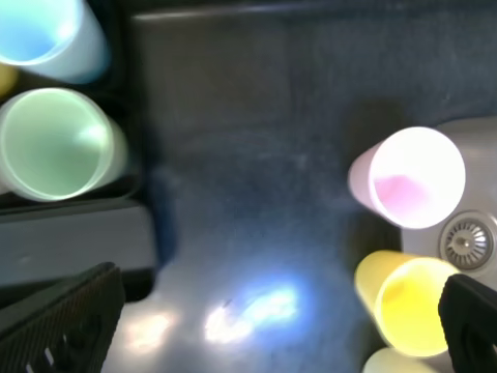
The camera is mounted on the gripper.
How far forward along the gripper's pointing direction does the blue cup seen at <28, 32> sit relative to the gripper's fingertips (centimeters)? 19.7 cm
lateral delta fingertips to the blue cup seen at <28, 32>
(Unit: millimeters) Left by 193 mm
